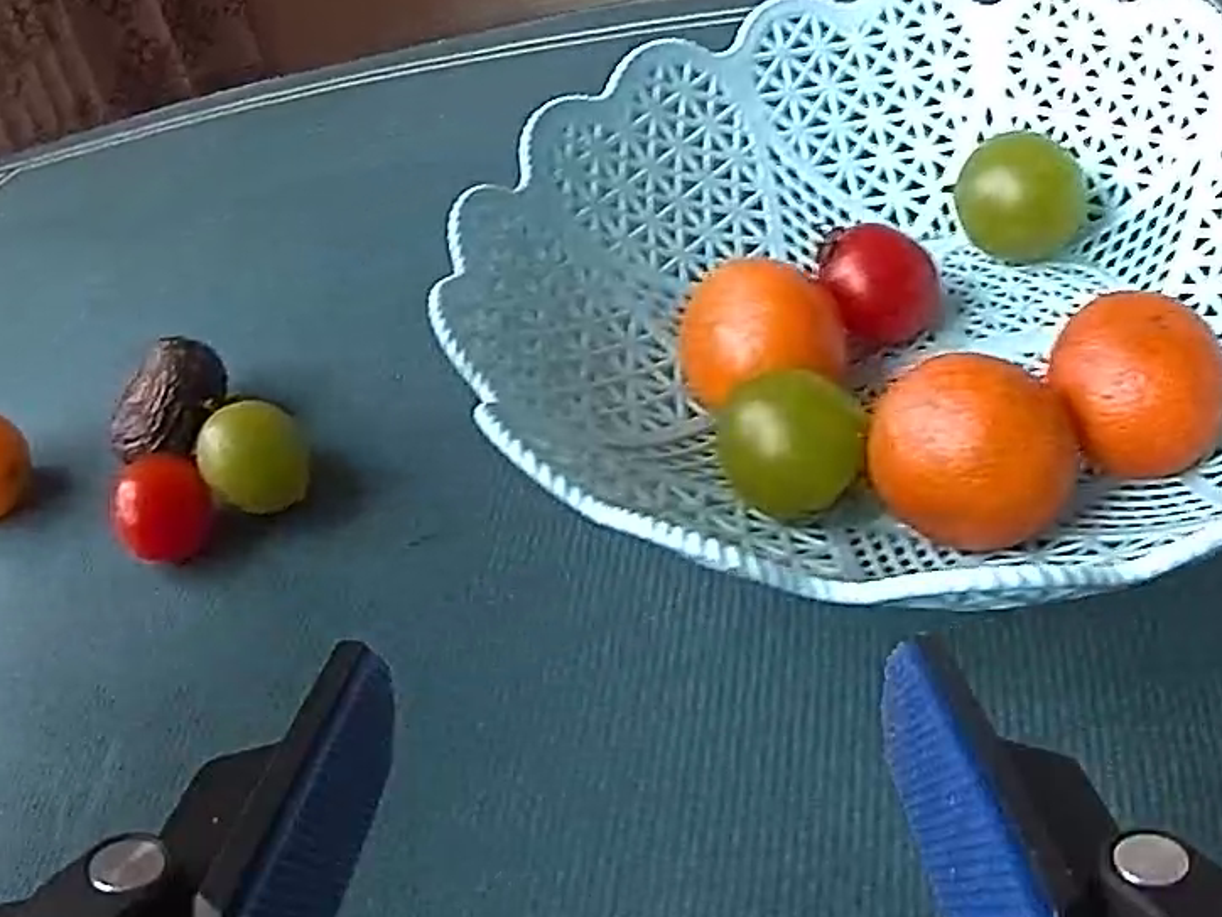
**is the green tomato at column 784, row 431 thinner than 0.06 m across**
yes

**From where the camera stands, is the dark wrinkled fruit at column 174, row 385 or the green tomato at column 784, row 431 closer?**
green tomato

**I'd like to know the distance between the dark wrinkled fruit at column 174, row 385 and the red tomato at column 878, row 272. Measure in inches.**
7.2

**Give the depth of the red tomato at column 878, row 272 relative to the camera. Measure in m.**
0.231

